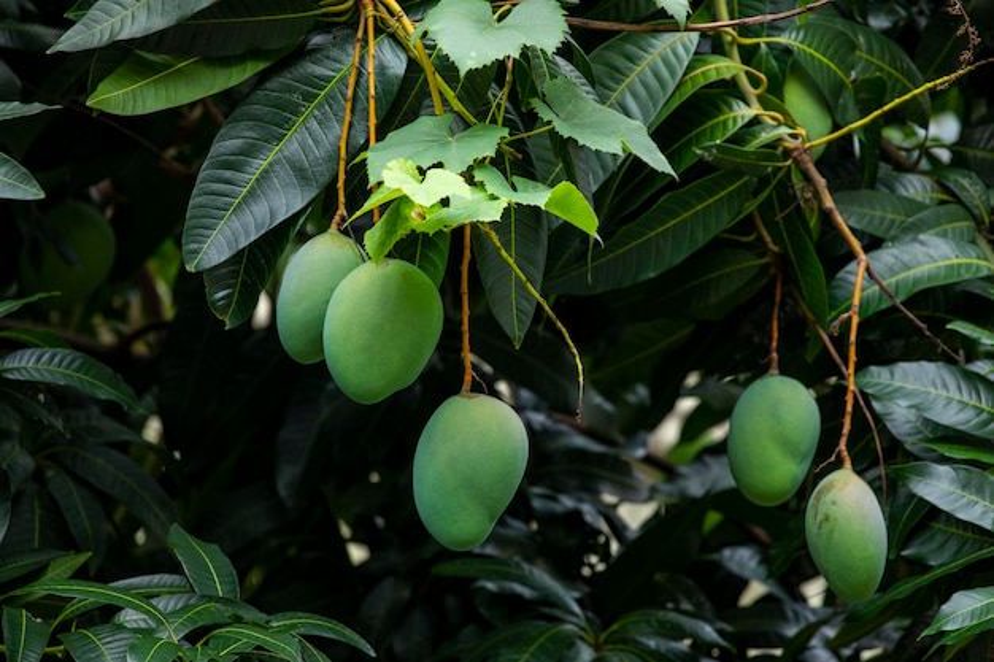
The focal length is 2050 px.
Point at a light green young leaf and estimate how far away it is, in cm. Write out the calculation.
Position in the image: (173, 80)
Endpoints: (86, 100), (288, 51)
Size in the image = √((288 - 86)² + (100 - 51)²) = 208 px
Physical size ≈ 16.0 cm
Distance = focal length · physical size / size in the image = 2050 · 16.0 / 208 = 157.7 cm
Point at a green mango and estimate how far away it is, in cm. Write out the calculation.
Position in the image: (469, 469)
Endpoints: (448, 546), (488, 396)
Size in the image = √((488 - 448)² + (546 - 396)²) = 155 px
Physical size ≈ 10.9 cm
Distance = focal length · physical size / size in the image = 2050 · 10.9 / 155 = 144.2 cm
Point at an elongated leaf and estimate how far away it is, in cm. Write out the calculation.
Position in the image: (281, 148)
Endpoints: (186, 265), (380, 40)
Size in the image = √((380 - 186)² + (265 - 40)²) = 297 px
Physical size ≈ 22.4 cm
Distance = focal length · physical size / size in the image = 2050 · 22.4 / 297 = 154.6 cm
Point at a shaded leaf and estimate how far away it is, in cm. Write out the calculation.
Position in the image: (204, 564)
Endpoints: (170, 531), (237, 597)
Size in the image = √((237 - 170)² + (597 - 531)²) = 94 px
Physical size ≈ 7.9 cm
Distance = focal length · physical size / size in the image = 2050 · 7.9 / 94 = 172.3 cm
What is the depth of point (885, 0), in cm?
214.2
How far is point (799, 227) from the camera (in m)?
1.838
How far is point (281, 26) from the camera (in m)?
1.594
